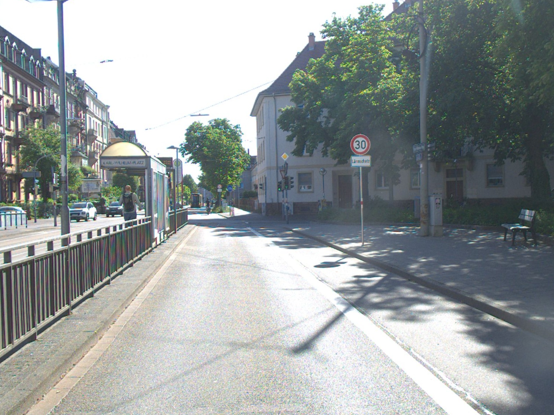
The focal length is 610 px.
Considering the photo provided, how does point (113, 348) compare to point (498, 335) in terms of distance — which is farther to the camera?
point (498, 335)

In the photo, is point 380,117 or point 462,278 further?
point 380,117

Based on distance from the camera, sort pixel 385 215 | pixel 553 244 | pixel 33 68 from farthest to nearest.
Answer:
pixel 33 68 > pixel 385 215 > pixel 553 244

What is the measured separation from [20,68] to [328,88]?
39.3 m

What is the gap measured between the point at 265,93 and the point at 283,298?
1777 inches

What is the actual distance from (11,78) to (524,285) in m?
66.7

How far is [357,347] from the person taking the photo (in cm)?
627

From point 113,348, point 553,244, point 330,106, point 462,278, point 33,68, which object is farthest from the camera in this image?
point 33,68

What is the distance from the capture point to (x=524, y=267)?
10.7 meters

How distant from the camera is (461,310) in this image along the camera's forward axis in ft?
26.5

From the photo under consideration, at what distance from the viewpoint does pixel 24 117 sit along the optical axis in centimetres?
7024

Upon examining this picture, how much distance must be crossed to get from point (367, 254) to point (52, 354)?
35.5 feet

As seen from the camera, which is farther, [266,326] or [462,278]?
[462,278]

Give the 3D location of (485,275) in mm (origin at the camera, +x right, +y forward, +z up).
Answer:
(3624, 10488, -1132)

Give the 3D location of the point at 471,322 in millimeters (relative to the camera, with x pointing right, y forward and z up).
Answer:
(2383, 7362, -1340)

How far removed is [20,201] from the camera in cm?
6760

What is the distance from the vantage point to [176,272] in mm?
12630

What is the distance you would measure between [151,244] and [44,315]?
10.1 m

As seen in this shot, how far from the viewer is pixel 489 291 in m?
9.03

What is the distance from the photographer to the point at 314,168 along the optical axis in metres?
52.5

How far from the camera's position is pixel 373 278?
37.6ft

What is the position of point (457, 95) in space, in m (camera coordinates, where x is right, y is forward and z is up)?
(6.37, 21.30, 3.79)

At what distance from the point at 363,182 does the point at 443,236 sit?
93.1 ft
